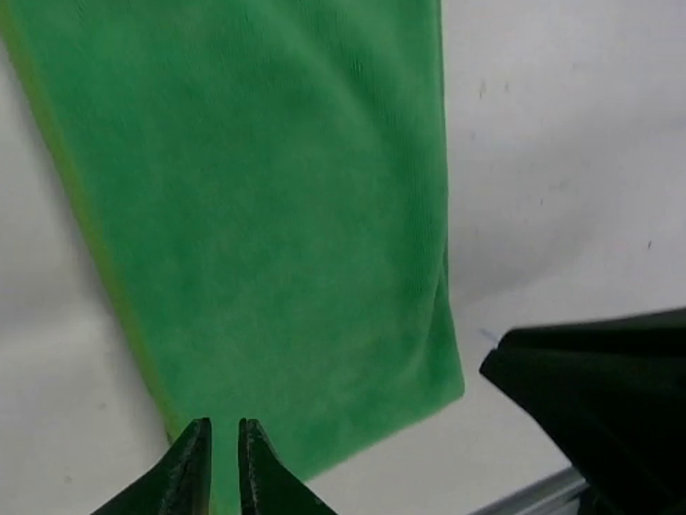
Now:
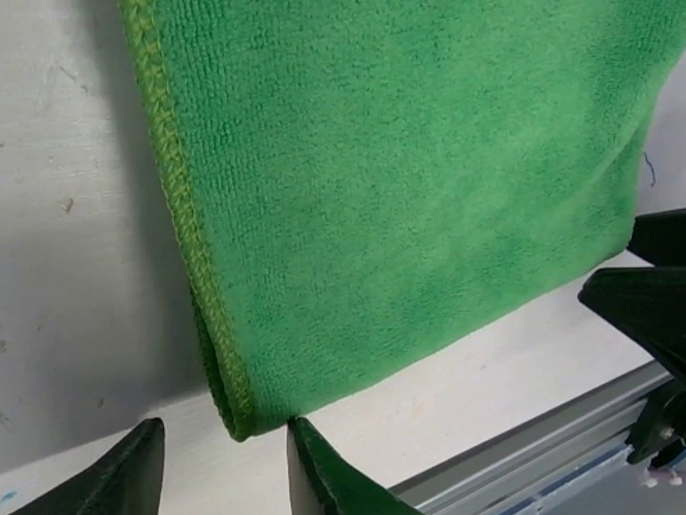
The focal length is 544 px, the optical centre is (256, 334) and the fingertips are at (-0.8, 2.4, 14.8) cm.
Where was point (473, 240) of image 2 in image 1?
[342, 397]
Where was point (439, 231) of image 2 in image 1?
[319, 395]
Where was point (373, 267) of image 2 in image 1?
[276, 419]
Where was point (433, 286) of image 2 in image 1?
[324, 426]
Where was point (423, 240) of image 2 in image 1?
[306, 402]
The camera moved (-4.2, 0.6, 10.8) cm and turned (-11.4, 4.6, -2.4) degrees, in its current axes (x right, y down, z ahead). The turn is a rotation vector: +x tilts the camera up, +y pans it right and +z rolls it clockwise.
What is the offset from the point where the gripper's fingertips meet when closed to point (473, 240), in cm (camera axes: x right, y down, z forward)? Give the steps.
Same point in image 1: (342, 397)
Lens distortion: small
With the camera's turn undone = (342, 397) rotated by (11.4, -4.6, 2.4) degrees = (297, 291)
Parallax in x = 297 − 473 = -176 px
Pixels from centre = 297 − 256 = 41 px
Depth = (focal length × move right − pixels from centre × move ahead) / parallax = (544 × (-4.2) − 41 × 10.8) / (-176) = (-2284.8 − 442.8) / (-176) = -2727.6 / (-176) = 15.5 cm
Right of the camera = (x − centre x) × depth / focal length = (473 − 256) × 15.5 / 544 = 6.2 cm
Down from the camera = (y − centre y) × depth / focal length = (240 − 334) × 15.5 / 544 = -2.7 cm
Offset = (right, down, depth) − fingertips = (6.2, -2.7, 15.5) − (-0.8, 2.4, 14.8) = (7.0, -5.1, 0.7) cm
Would the fingertips close on that exact spot? no
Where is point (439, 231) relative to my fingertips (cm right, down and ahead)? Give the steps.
Same point in image 1: (319, 395)
Lens distortion: small
With the camera's turn undone = (319, 395) rotated by (11.4, -4.6, 2.4) degrees = (274, 288)
Parallax in x = 274 − 439 = -165 px
Pixels from centre = 274 − 256 = 18 px
Depth = (focal length × move right − pixels from centre × move ahead) / parallax = (544 × (-4.2) − 18 × 10.8) / (-165) = (-2284.8 − 194.4) / (-165) = -2479.2 / (-165) = 15.0 cm
Right of the camera = (x − centre x) × depth / focal length = (439 − 256) × 15.0 / 544 = 5.0 cm
Down from the camera = (y − centre y) × depth / focal length = (231 − 334) × 15.0 / 544 = -2.8 cm
Offset = (right, down, depth) − fingertips = (5.0, -2.8, 15.0) − (-0.8, 2.4, 14.8) = (5.8, -5.2, 0.2) cm
Would the fingertips close on that exact spot? no
